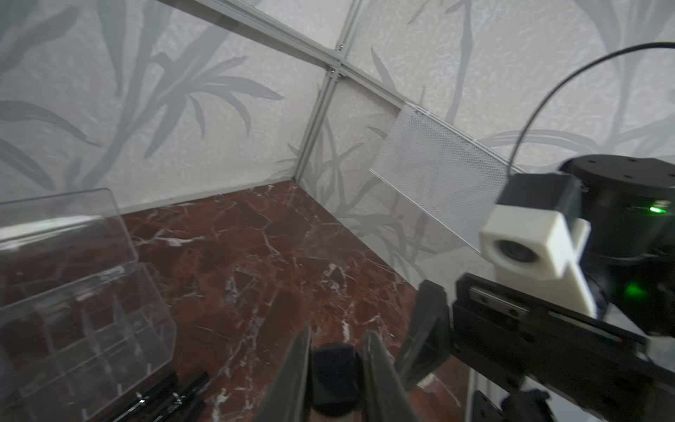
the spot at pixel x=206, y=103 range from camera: 510 mm.
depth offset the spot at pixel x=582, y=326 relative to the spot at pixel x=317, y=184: -748 mm.
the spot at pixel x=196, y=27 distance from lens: 420 mm.
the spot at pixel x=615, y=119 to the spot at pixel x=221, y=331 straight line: 821 mm.
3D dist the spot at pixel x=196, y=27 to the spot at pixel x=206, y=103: 130 mm.
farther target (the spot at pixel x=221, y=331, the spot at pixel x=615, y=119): The spot at pixel x=615, y=119.
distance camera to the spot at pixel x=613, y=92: 460 mm.
